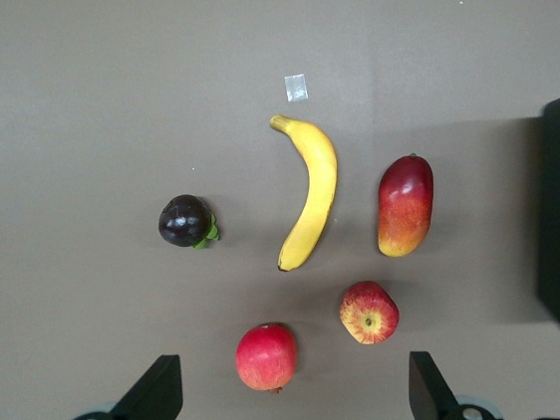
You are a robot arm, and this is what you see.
Query: How far left/right must the TCP travel to sit in line with the red round fruit @ (266, 350) in millimetres? Answer in a sentence.
Result: It's 57mm to the left.
Query: Is the apple @ (369, 312) leftward or rightward of the gripper? Answer in a sentence.
Result: For the apple @ (369, 312), it's right.
Query: What is the separation between the fingertips and the banana @ (313, 144) in millimetres? Tell me briefly.
Result: My estimate: 316mm.
Query: Along the tool's pointing axis, how far past the tip is the red round fruit @ (266, 350) in millimetres? Tell me briefly.
Result: Roughly 287mm ahead of the tips.
